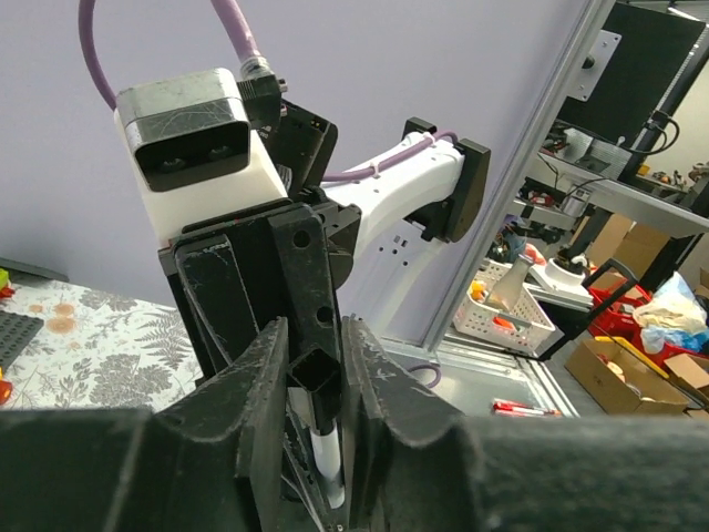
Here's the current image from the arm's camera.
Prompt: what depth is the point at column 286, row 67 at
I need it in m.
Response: 0.717 m

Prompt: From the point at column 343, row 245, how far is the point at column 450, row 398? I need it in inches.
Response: 23.5 in

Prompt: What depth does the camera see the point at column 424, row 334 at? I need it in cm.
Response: 98.2 cm

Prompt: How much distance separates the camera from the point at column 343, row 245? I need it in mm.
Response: 359 mm

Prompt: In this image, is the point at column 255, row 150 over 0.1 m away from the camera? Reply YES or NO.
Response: YES

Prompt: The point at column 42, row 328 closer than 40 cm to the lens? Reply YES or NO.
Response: NO

